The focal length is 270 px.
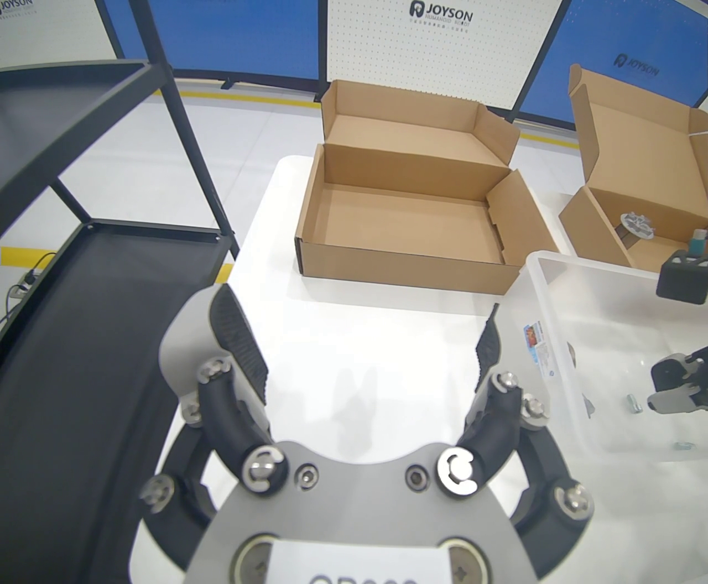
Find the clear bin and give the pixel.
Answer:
(603, 332)

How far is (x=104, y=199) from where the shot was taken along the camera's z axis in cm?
115.6

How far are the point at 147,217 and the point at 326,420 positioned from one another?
1.303 m

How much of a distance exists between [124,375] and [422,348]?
1.562 ft

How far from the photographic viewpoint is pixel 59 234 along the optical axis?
3.379 feet

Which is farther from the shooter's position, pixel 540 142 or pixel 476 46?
pixel 540 142

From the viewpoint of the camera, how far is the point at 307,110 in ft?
5.571

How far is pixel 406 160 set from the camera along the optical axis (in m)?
0.416

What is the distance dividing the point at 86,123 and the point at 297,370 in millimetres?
352

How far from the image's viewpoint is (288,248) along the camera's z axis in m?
0.360

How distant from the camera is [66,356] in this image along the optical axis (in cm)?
43.3

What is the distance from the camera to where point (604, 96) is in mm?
438

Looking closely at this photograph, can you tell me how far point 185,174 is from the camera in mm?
1285

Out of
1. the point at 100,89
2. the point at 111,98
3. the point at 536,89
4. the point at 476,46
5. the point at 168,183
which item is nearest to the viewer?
the point at 111,98

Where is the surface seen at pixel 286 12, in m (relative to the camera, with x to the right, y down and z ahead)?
(-0.349, -1.589, 1.385)

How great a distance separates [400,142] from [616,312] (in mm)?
411

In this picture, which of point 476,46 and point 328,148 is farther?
point 476,46

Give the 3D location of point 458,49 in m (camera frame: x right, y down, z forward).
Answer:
(0.645, -1.434, 1.460)
